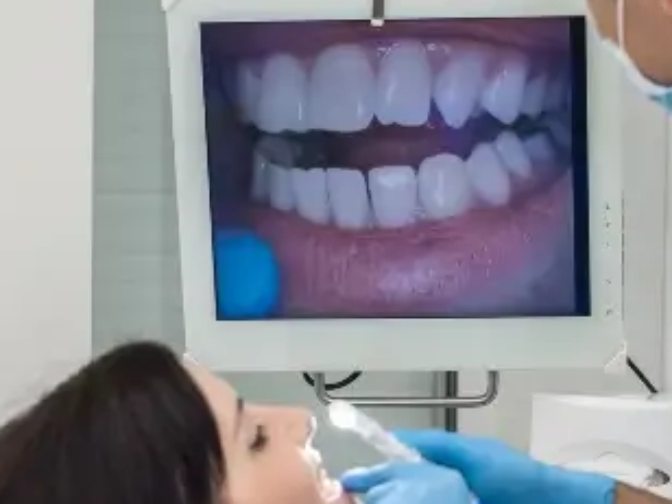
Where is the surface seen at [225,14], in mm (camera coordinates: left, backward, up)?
(117, -1883, 255)

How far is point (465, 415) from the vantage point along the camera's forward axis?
2.57 meters

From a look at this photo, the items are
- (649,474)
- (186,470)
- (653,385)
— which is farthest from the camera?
(653,385)

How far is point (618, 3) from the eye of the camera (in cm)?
124

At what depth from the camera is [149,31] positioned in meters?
2.48

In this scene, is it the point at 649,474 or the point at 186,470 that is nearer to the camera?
the point at 186,470

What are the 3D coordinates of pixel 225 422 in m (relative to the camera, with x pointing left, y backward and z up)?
(0.09, -1.46, -0.14)

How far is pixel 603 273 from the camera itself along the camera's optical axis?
73.8 inches

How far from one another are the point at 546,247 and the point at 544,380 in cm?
60

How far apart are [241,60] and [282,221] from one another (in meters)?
0.18

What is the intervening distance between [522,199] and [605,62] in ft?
0.58

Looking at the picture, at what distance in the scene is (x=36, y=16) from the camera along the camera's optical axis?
6.37 ft

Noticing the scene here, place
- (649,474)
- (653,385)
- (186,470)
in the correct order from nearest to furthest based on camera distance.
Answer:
(186,470) < (649,474) < (653,385)

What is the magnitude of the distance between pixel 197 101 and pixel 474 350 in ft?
1.32

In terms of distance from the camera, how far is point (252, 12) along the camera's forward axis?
74.0 inches

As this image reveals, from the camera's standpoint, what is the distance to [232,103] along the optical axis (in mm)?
1899

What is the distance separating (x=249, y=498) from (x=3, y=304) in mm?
587

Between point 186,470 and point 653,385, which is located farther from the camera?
point 653,385

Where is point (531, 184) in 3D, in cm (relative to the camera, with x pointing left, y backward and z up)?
(-21, -188, 7)

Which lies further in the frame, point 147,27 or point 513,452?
point 147,27

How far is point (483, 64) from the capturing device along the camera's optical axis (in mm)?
1873

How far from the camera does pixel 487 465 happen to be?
1566mm

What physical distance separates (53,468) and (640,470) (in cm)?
72
